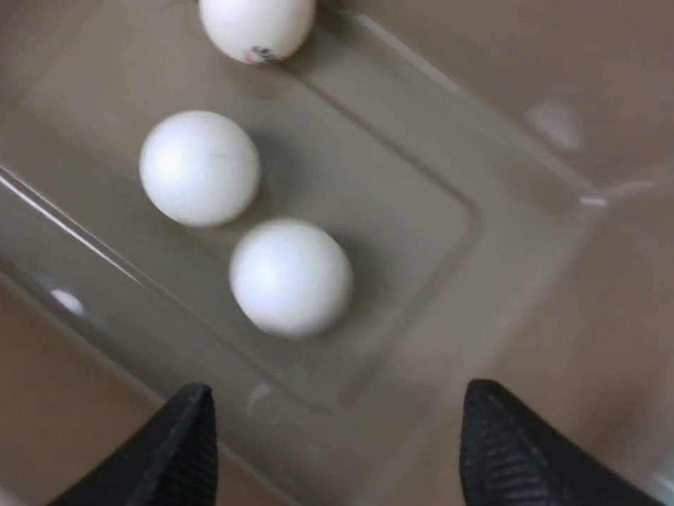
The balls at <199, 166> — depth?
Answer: 210 mm
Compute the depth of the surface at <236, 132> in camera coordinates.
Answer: 220 mm
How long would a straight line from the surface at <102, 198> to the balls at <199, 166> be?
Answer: 51 mm
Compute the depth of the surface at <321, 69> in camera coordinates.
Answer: 246 mm
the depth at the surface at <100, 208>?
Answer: 237 mm
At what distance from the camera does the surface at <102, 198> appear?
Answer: 238 mm
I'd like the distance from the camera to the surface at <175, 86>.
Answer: 243 mm
